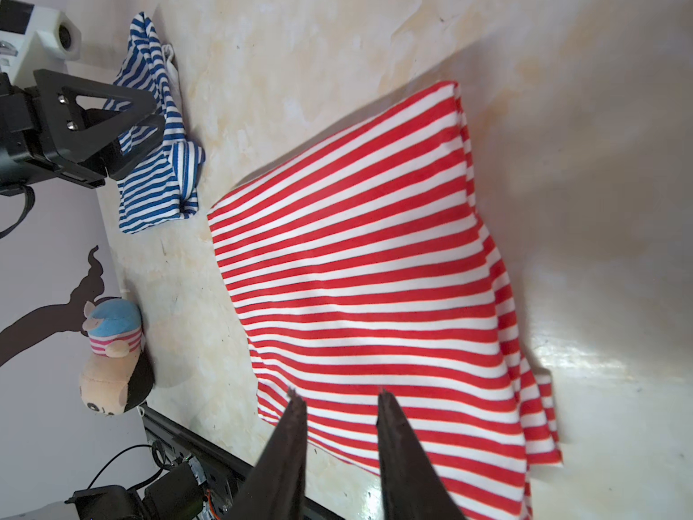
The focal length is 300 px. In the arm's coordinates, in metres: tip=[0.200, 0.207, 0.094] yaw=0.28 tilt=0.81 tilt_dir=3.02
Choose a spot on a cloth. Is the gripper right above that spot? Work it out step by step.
Cloth: pixel (359, 259)
Where the gripper would land: (429, 339)
Error right in the image ≈ -0.040 m
Error up in the image ≈ 0.029 m
Image right, in the arm's axes = (cos(yaw), sin(yaw)) = (cos(0.28), sin(0.28)) = (0.961, 0.276)
Image up, in the arm's axes = (-sin(yaw), cos(yaw)) = (-0.276, 0.961)
Move = error right × image right + error up × image up = -0.040 × (0.961, 0.276) + 0.029 × (-0.276, 0.961) = (-0.046, 0.017) m
Target = tip + move = (0.200, 0.207) + (-0.046, 0.017) = (0.154, 0.224) m
Distance to move = √((-0.046)² + 0.017²) = 0.049 m
Lined up (within 0.02 m)? 0.049 ≥ 0.02, so no
